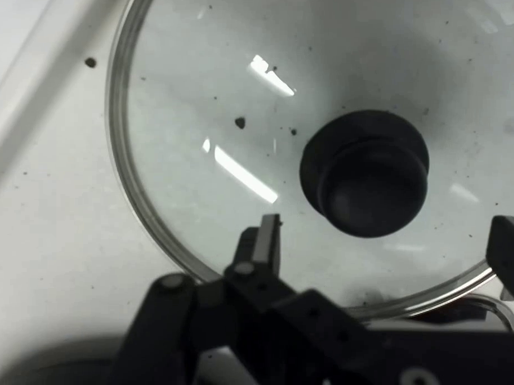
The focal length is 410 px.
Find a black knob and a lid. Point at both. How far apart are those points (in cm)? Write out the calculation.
Black knob: at (364, 161), depth ≈ 16.7 cm
Lid: at (376, 110), depth ≈ 21.2 cm
Gap across the image ≈ 3.2 cm
Depth gap = 21.2 - 16.7 = 4.5 cm
Straight-line distance = √(gap across the image² + depth gap²) = √(3.2² + 4.5²) = 5.5 cm
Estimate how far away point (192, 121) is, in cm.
21.1
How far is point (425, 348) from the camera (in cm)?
9.0
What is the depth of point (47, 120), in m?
0.208
